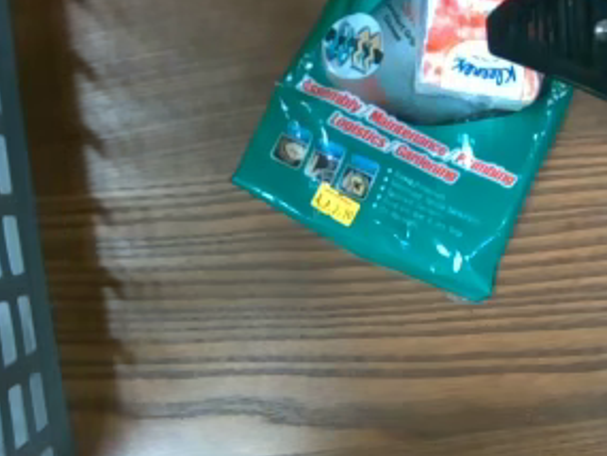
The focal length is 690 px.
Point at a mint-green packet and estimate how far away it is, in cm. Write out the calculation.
Position in the image: (399, 154)
Opposite edges: (325, 13), (565, 113)
Apparent span = √((565 − 325)² + (113 − 13)²) = 260 px
Real span ≈ 12.5 cm
Depth = focal length × real span / apparent span = 690 × 12.5 / 260 = 33.2 cm
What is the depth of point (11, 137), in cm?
31.7
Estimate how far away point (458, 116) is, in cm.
33.4
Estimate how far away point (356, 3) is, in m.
0.324
